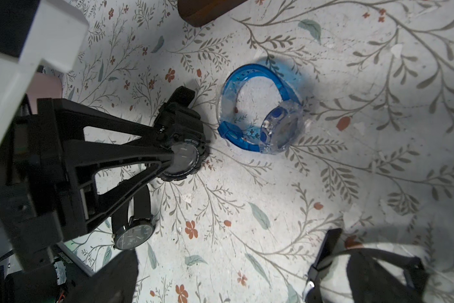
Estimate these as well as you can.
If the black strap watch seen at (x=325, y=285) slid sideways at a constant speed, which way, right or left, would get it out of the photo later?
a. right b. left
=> b.
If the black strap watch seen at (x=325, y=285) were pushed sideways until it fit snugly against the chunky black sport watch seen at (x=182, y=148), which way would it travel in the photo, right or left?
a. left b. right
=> a.
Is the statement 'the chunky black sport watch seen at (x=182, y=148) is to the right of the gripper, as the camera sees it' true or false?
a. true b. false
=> b.
